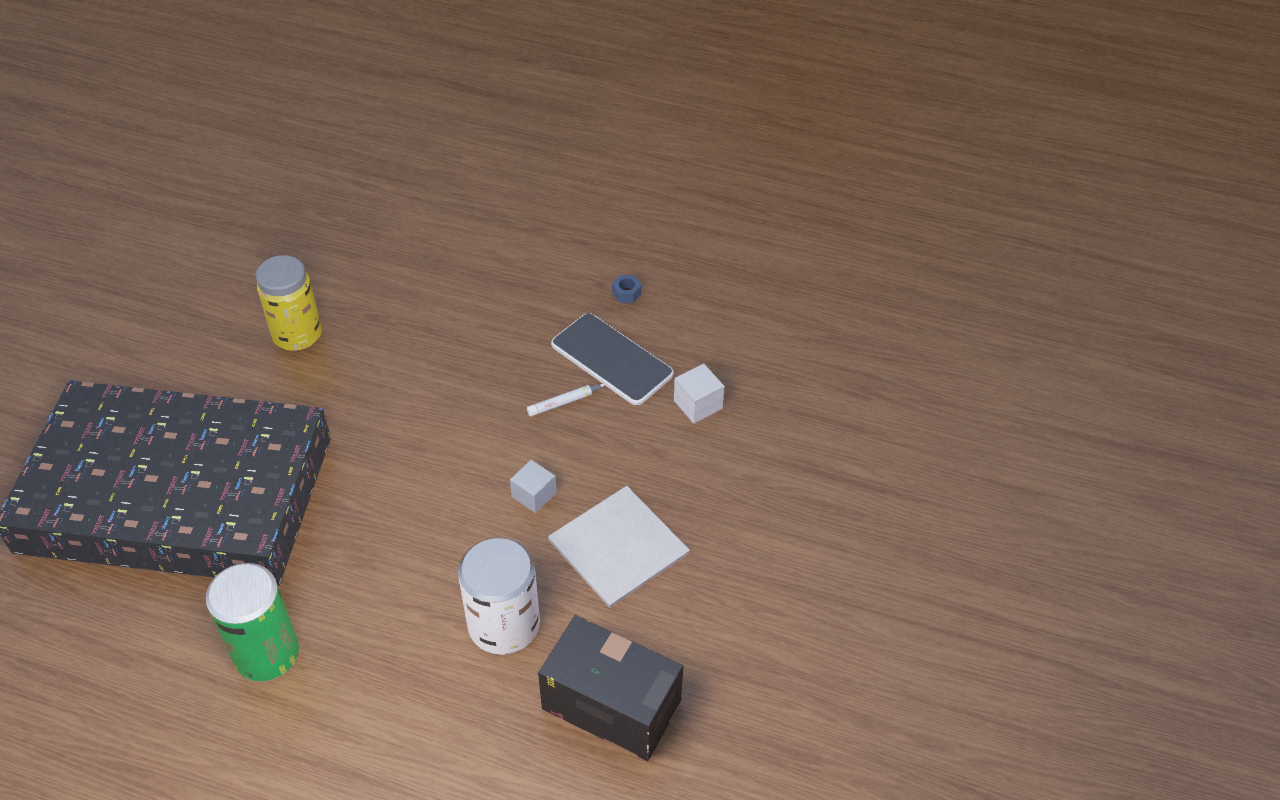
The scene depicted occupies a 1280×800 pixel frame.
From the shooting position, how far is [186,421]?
149.4 cm

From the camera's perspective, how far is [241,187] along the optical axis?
182.1cm

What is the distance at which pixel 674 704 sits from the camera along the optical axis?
4.324 feet

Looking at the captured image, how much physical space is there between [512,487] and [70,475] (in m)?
0.468

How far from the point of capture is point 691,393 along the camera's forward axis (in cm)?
154.5

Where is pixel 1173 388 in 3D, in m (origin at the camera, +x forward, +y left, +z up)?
(1.608, -0.631, 0.014)

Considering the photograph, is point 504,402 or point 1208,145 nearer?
point 504,402

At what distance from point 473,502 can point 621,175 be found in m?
0.564

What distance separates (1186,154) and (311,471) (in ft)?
4.106

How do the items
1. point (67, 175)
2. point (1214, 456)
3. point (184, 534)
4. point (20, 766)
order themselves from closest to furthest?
point (20, 766), point (184, 534), point (1214, 456), point (67, 175)

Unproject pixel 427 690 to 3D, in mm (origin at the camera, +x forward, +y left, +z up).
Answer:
(1352, 211, -289)

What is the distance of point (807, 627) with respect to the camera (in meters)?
1.400

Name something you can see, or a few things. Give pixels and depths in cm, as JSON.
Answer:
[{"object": "nut", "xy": [626, 294], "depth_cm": 167.8}, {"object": "box", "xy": [611, 687], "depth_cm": 127.0}]

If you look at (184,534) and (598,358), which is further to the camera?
(598,358)

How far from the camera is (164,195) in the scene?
1.809 m

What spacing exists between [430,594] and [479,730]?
166mm

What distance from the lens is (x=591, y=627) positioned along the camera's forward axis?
131.1 centimetres

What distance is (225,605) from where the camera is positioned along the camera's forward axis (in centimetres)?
127.1
